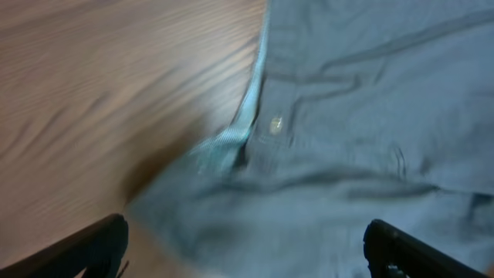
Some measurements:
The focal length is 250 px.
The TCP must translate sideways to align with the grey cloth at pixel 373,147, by 16.9 cm to the right.
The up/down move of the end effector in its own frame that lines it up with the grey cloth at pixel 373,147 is 8.6 cm down.
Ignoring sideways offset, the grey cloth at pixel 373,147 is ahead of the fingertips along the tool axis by 22.7 cm.
